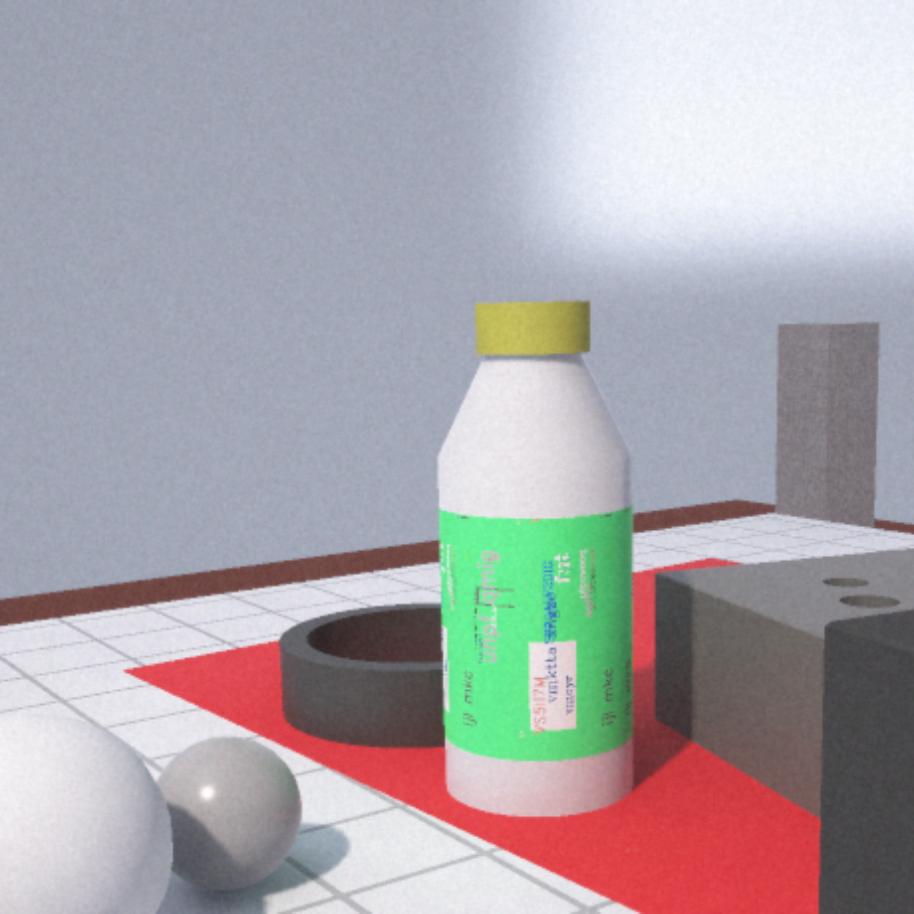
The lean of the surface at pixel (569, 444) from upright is 26 degrees.
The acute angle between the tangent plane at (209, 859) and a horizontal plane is 75 degrees.
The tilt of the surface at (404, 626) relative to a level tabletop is 90 degrees.
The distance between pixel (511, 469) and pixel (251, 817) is 4.1 in.
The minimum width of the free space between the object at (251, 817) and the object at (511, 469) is 2.1 in.
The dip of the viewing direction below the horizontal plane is 6 degrees.
